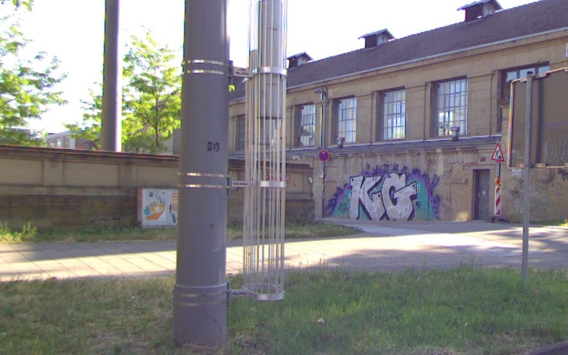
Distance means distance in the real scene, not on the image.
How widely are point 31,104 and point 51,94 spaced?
890 mm

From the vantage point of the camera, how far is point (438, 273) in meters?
8.21

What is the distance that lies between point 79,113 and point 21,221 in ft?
52.1

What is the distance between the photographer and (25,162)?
12.8 m

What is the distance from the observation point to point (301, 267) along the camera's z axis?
325 inches

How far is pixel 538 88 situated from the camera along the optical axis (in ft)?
25.0

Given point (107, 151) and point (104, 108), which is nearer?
point (107, 151)

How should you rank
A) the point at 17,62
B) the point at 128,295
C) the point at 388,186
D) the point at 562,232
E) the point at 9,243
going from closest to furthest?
1. the point at 128,295
2. the point at 9,243
3. the point at 562,232
4. the point at 17,62
5. the point at 388,186

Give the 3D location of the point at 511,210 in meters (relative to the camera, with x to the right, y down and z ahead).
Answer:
(8.51, 1.20, 21.20)

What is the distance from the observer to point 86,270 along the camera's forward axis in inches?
329

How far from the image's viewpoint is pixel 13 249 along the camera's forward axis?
33.6 feet

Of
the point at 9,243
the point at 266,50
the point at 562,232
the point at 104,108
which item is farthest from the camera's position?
the point at 562,232

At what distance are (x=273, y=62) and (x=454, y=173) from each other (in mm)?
20053

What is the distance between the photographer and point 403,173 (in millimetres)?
26529

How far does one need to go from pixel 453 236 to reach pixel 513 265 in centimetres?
450

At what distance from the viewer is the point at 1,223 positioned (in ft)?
40.9

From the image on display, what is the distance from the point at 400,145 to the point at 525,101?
18.9 metres

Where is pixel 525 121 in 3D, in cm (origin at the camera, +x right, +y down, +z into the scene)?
(335, -75, 786)

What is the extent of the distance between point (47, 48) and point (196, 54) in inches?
669

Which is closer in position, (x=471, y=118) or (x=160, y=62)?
(x=160, y=62)

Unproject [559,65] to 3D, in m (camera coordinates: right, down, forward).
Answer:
(3.52, -1.39, 7.22)

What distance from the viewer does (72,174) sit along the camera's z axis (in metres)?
13.3

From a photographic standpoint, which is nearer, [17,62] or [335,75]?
[17,62]
